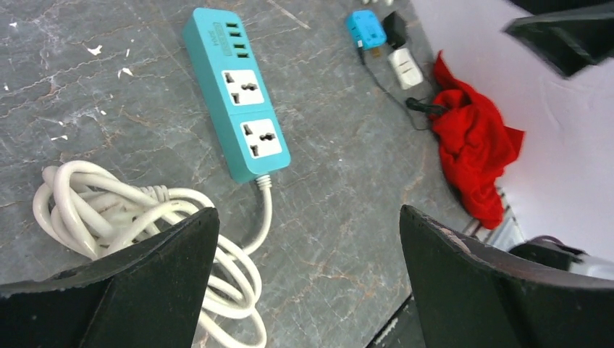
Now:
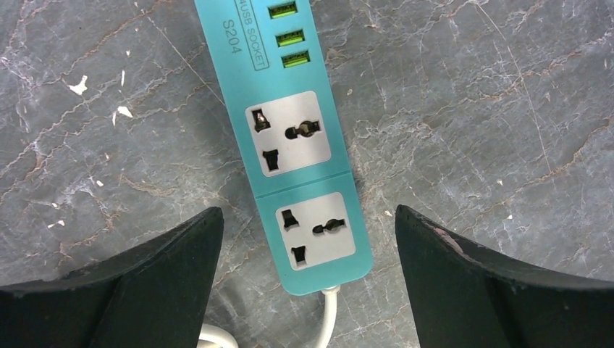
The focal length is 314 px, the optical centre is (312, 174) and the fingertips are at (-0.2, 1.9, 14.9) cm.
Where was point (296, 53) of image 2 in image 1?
[243, 53]
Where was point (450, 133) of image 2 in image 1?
[306, 115]
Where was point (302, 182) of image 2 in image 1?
[252, 111]
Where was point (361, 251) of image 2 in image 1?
[285, 151]
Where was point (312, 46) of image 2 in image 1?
[249, 52]
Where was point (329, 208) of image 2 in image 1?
[266, 126]
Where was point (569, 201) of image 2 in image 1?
[361, 154]
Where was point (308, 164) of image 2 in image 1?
[254, 103]
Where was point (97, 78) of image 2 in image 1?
[109, 48]
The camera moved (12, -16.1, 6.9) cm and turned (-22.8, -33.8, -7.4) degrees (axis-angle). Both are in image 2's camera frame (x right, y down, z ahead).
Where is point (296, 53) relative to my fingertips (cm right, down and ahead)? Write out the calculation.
In image 1: (243, 53)
Lens distortion: small
Without the rotation = (243, 53) rotated by (22.8, 33.8, 7.4) degrees = (481, -147)
Parallax in y = -147 − 53 = -200 px
Pixels from centre = -147 − 174 = -321 px
Depth = (focal length × move down − pixels from centre × move ahead) ÷ parallax = (314 × (-16.1) − (-321) × 6.9) ÷ (-200) = (-5055.4 − (-2214.9)) ÷ (-200) = -2840.5 ÷ (-200) = 14.2 cm
Right of the camera = (x − centre x) × depth ÷ focal length = (296 − 312) × 14.2 ÷ 314 = -0.7 cm
Down from the camera = (y − centre y) × depth ÷ focal length = (53 − 174) × 14.2 ÷ 314 = -5.5 cm
From the fingertips = (right, down, depth) − fingertips = (-0.7, -5.5, 14.2) − (-0.2, 1.9, 14.9) = (-0.5, -7.4, -0.7) cm
Between the fingers? no
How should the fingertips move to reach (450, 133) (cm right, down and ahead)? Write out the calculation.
In image 1: (306, 115)
Lens distortion: small
Without the rotation = (306, 115) rotated by (22.8, 33.8, 7.4) degrees = (561, -55)
Parallax in y = -55 − 133 = -188 px
Pixels from centre = -55 − 174 = -229 px
Depth = (focal length × move down − pixels from centre × move ahead) ÷ parallax = (314 × (-16.1) − (-229) × 6.9) ÷ (-188) = (-5055.4 − (-1580.1)) ÷ (-188) = -3475.3 ÷ (-188) = 18.5 cm
Right of the camera = (x − centre x) × depth ÷ focal length = (450 − 312) × 18.5 ÷ 314 = 8.1 cm
Down from the camera = (y − centre y) × depth ÷ focal length = (133 − 174) × 18.5 ÷ 314 = -2.4 cm
From the fingertips = (right, down, depth) − fingertips = (8.1, -2.4, 18.5) − (-0.2, 1.9, 14.9) = (8.3, -4.3, 3.6) cm
Between the fingers? no
